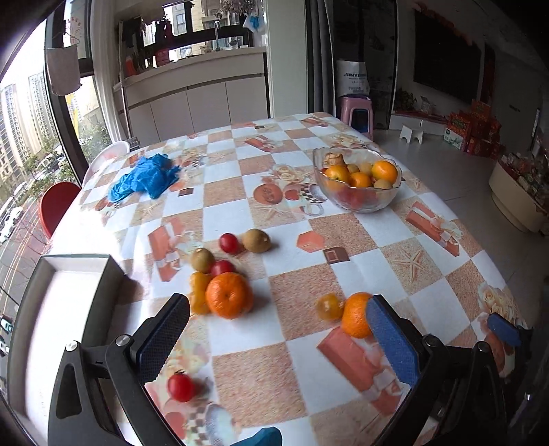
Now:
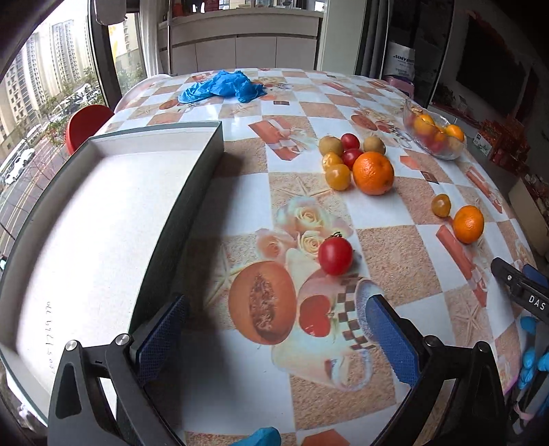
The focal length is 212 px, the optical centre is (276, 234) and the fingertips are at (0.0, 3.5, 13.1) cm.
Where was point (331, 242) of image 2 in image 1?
[174, 378]
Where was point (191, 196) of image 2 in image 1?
[96, 329]
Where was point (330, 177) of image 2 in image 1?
[191, 302]
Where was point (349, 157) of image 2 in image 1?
[215, 272]
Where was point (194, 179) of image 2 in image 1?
[93, 316]
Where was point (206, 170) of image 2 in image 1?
[105, 302]
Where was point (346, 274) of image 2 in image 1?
[196, 399]
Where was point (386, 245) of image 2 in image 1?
[241, 371]
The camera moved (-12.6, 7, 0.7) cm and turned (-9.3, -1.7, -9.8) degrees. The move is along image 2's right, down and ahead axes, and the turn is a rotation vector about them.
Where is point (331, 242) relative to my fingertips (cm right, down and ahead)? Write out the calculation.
Same point in image 1: (174, 378)
Lens distortion: too large to triangulate
Depth by eye ~ 12.8 cm
Right of the camera = (x - centre x) * depth / focal length = (331 - 276) * 12.8 / 212 = 3.3 cm
Down from the camera = (y - centre y) * depth / focal length = (242 - 234) * 12.8 / 212 = 0.5 cm
From the fingertips = (right, down, depth) - fingertips = (3.3, 0.5, 12.8) - (0.0, 3.5, 13.1) = (3.3, -3.0, -0.3) cm
Would closing now pinch that exact spot? no
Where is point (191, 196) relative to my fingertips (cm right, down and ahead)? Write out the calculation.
Same point in image 1: (96, 329)
Lens distortion: too large to triangulate
Depth by eye ~ 14.6 cm
Right of the camera ~ -6.3 cm
Down from the camera ~ -2.9 cm
From the fingertips = (right, down, depth) - fingertips = (-6.3, -2.9, 14.6) - (0.0, 3.5, 13.1) = (-6.3, -6.4, 1.5) cm
Would closing now pinch that exact spot? no
